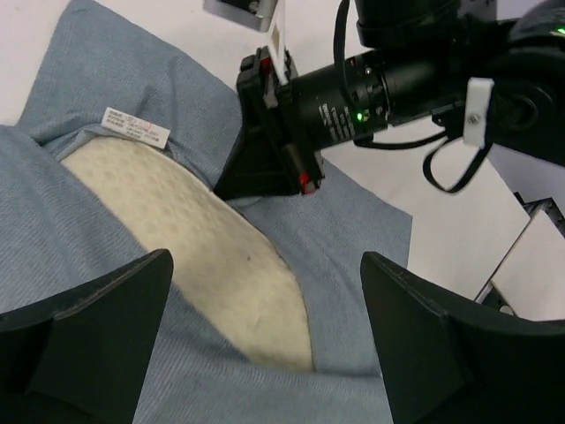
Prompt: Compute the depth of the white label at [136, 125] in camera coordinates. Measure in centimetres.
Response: 29.4 cm

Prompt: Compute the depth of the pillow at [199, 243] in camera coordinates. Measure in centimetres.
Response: 29.0 cm

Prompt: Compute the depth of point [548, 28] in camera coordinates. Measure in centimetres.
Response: 17.2 cm

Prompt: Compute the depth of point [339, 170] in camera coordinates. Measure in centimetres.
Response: 44.7 cm

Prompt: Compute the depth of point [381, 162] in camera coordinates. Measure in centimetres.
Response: 47.6 cm

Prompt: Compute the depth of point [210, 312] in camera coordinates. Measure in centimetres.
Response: 28.0 cm

